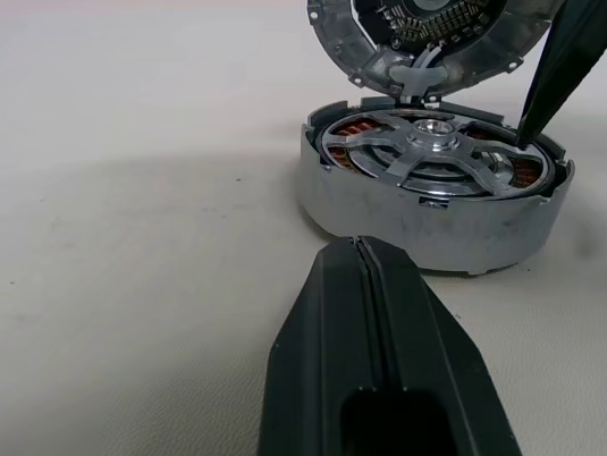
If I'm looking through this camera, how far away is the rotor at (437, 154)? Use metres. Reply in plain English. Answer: From the viewpoint of this photo, the rotor at (437, 154) is 0.146 m away.
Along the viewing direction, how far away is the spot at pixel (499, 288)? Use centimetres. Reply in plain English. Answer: The camera sees the spot at pixel (499, 288) at a depth of 13.6 cm.
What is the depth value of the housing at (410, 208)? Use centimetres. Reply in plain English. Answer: The depth of the housing at (410, 208) is 13.1 cm.
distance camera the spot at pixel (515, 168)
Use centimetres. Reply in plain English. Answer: In this image, the depth of the spot at pixel (515, 168) is roughly 14.4 cm.
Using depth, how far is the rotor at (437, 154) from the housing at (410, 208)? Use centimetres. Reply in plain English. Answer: Going straight from the rotor at (437, 154) to the housing at (410, 208) covers 2.7 cm.
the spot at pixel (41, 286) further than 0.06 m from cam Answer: Yes
